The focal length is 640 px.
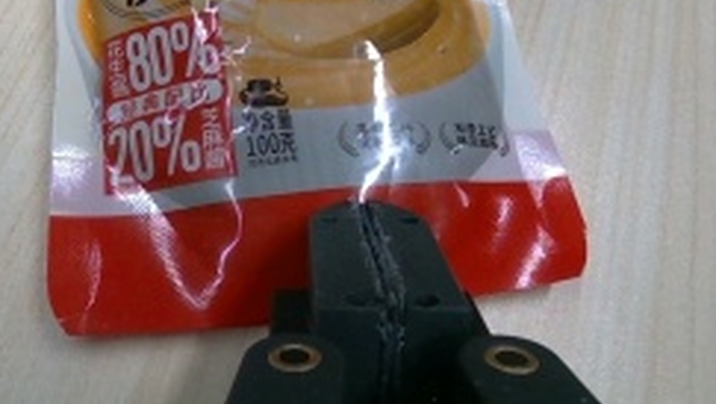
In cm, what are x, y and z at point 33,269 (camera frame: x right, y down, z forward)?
(-5.5, 1.1, 10.4)

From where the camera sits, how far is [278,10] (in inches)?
4.46

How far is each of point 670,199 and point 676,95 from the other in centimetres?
2.6

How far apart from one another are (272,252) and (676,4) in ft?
0.384

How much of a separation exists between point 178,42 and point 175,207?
0.096 feet

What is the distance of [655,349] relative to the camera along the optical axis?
122mm

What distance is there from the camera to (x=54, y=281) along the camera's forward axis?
98mm

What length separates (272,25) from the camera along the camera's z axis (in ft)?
0.367

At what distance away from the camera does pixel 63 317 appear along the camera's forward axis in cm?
9.7

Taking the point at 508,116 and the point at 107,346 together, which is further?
the point at 508,116

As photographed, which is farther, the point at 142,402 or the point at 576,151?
the point at 576,151

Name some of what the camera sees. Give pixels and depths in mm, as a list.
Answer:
- sauce pouch (302, 69): 110 mm

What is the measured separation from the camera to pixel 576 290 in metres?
0.123

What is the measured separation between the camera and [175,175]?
104 mm

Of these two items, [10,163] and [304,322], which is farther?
[10,163]

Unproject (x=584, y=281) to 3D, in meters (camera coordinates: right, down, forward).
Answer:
(0.043, 0.015, 0.124)

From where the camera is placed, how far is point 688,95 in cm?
14.7
